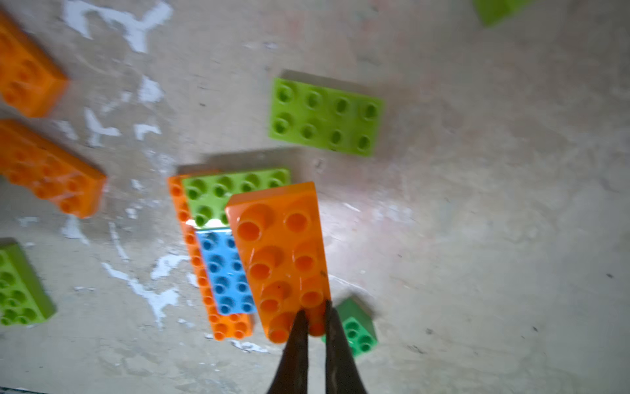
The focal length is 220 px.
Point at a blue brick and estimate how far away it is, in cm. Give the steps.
Location: (222, 273)
Edge pixels: (213, 228), (237, 313)
Size in the image = sqrt((237 - 213)^2 + (313 - 228)^2) = 88 px
Actual size ≈ 6.4 cm
Depth = focal length * actual size / size in the image = 220 * 6.4 / 88 = 16.0 cm
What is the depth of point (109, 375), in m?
0.21
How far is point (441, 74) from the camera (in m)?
0.13
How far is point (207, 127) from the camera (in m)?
0.14
